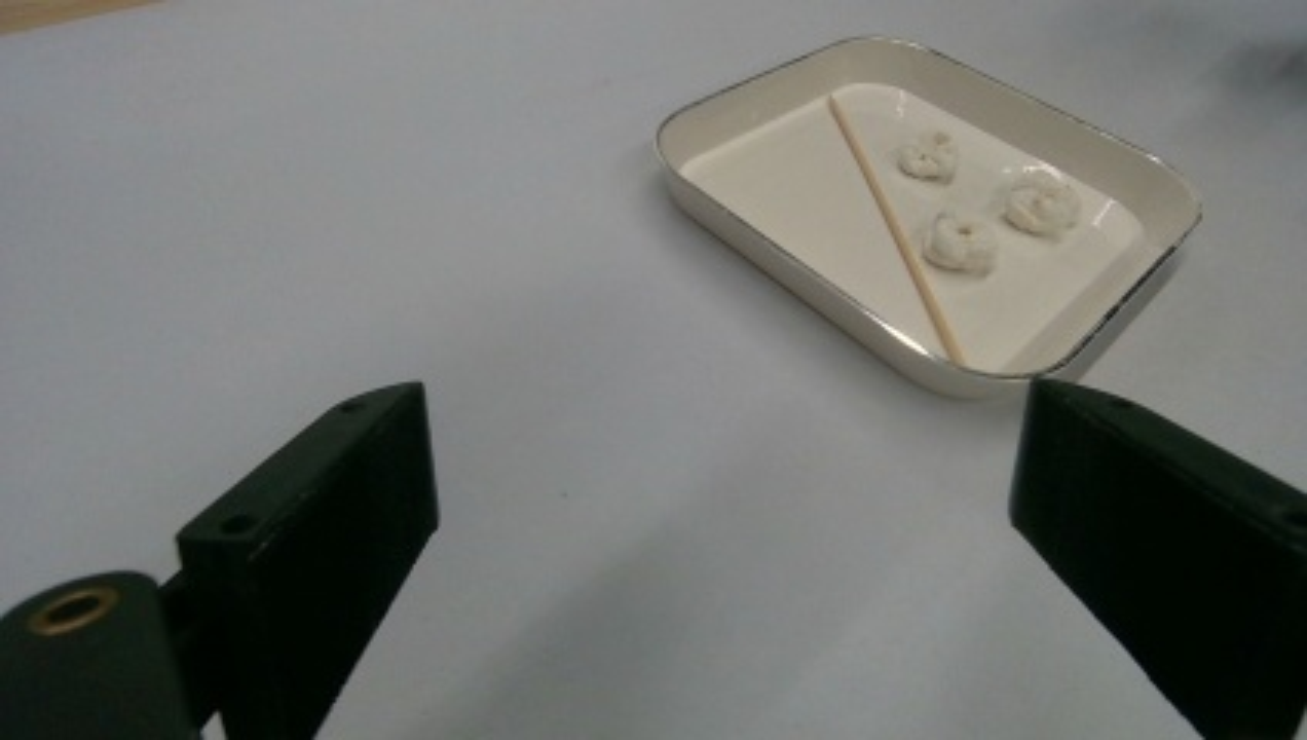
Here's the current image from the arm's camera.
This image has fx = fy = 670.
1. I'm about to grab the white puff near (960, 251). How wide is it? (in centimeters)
2.0 centimeters
